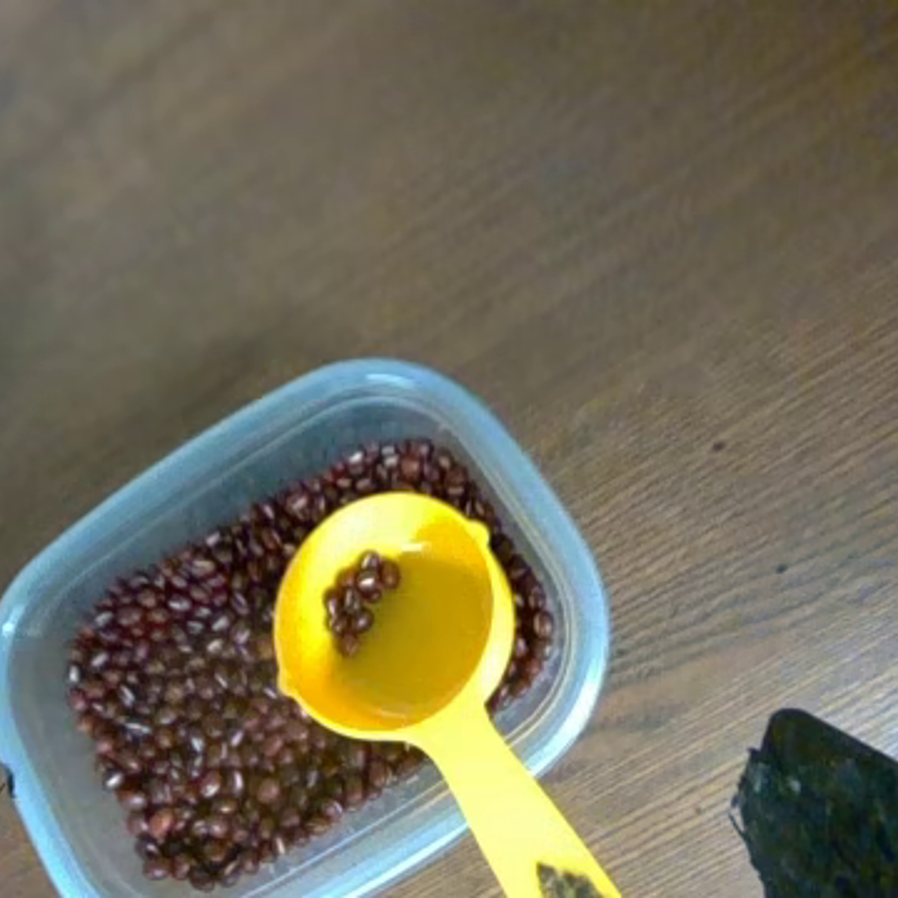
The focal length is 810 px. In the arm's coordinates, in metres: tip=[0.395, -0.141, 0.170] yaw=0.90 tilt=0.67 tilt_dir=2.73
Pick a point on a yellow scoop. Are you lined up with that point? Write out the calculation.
Yellow scoop: at (400, 694)
Going straight down, the gripper lands at: (462, 682)
Gap right in the picture ≈ -0.017 m
Gap up in the picture ≈ -0.004 m
Picture right, in the arm's axes = (cos(yaw), sin(yaw)) = (cos(0.90), sin(0.90)) = (0.622, 0.783)
Picture up, in the arm's axes = (-sin(yaw), cos(yaw)) = (-0.783, 0.622)
Move = gap right × picture right + gap up × picture up = -0.017 × (0.622, 0.783) + (-0.004) × (-0.783, 0.622) = (-0.007, -0.016) m
New position = tip + move = (0.395, -0.141) + (-0.007, -0.016) = (0.388, -0.157) m
Distance to move = √((-0.007)² + (-0.016)²) = 0.017 m
Lined up (within 0.02 m)? 0.017 < 0.02, so yes
